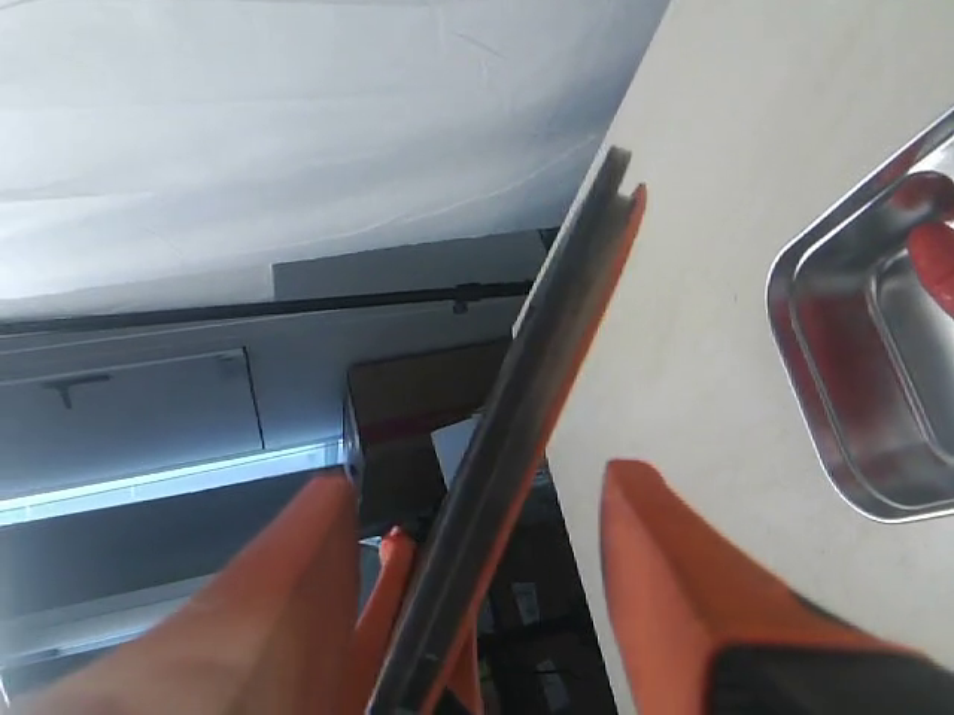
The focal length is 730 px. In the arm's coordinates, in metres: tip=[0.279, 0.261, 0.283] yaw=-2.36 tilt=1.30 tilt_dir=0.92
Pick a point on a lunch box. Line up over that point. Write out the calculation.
Lunch box: at (835, 358)
Going straight down, the gripper lands: right of the picture
Offset right in the picture ≈ -0.196 m
Offset up in the picture ≈ -0.115 m
Picture right, in the arm's axes = (cos(yaw), sin(yaw)) = (cos(-2.36), sin(-2.36)) = (-0.710, -0.704)
Picture up, in the arm's axes = (-sin(yaw), cos(yaw)) = (0.704, -0.710)
Move = offset right · picture right + offset up · picture up = -0.196 · (-0.710, -0.704) + (-0.115) · (0.704, -0.710) = (0.058, 0.220) m
New position = tip + move = (0.279, 0.261) + (0.058, 0.220) = (0.337, 0.481) m
Distance to move = √(0.058² + 0.220²) = 0.228 m
Lined up to begin with (within 0.02 m)? 0.228 ≥ 0.02, so no
